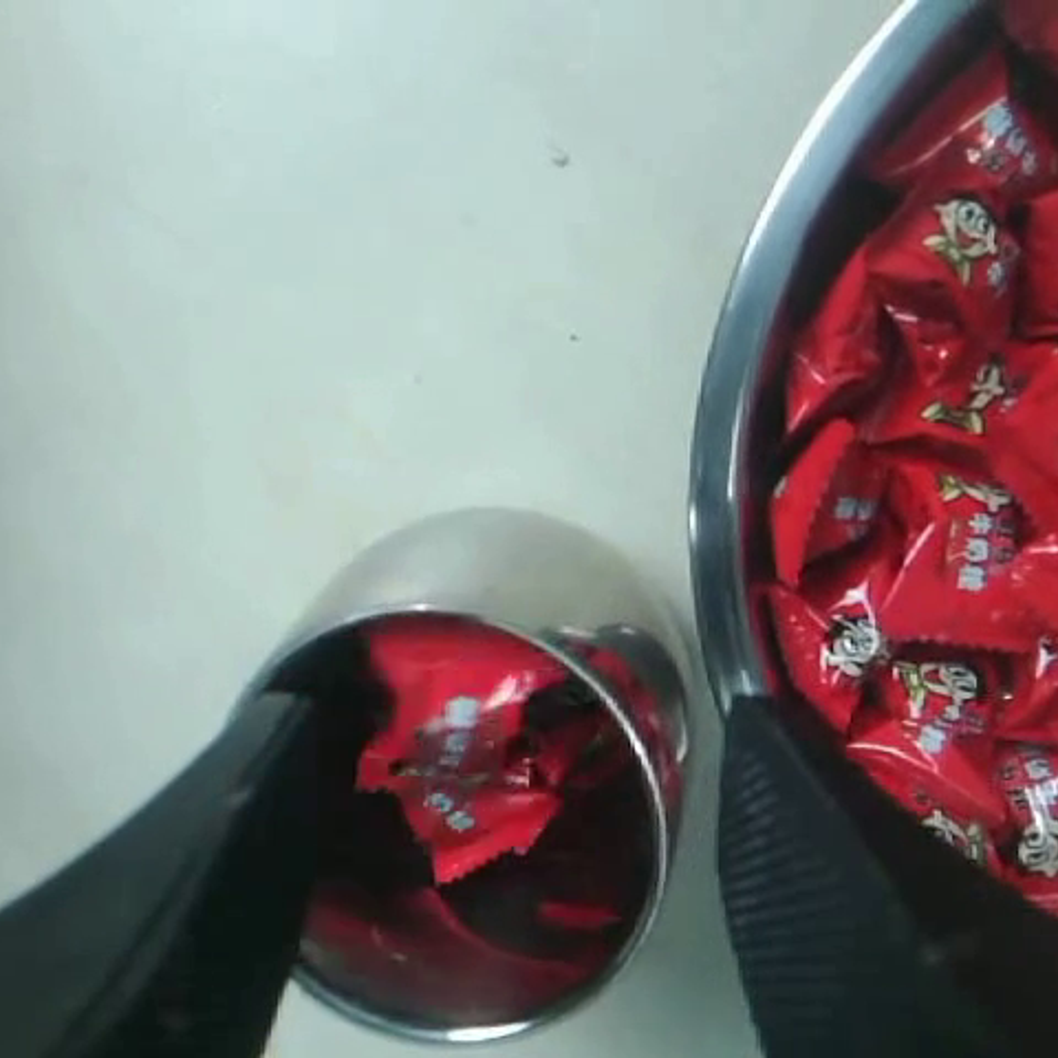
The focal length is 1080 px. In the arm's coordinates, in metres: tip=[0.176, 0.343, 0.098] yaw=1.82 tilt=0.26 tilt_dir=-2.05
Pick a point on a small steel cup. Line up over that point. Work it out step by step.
Small steel cup: pixel (525, 574)
Where the gripper would land: (571, 650)
Error right in the image ≈ -0.011 m
Error up in the image ≈ 0.007 m
Image right, in the arm's axes = (cos(yaw), sin(yaw)) = (cos(1.82), sin(1.82)) = (-0.247, 0.969)
Image up, in the arm's axes = (-sin(yaw), cos(yaw)) = (-0.969, -0.247)
Move = error right × image right + error up × image up = -0.011 × (-0.247, 0.969) + 0.007 × (-0.969, -0.247) = (-0.004, -0.012) m
Target = tip + move = (0.176, 0.343) + (-0.004, -0.012) = (0.172, 0.331) m
Distance to move = √((-0.004)² + (-0.012)²) = 0.013 m
Already lined up (within 0.02 m)? 0.013 < 0.02, so yes
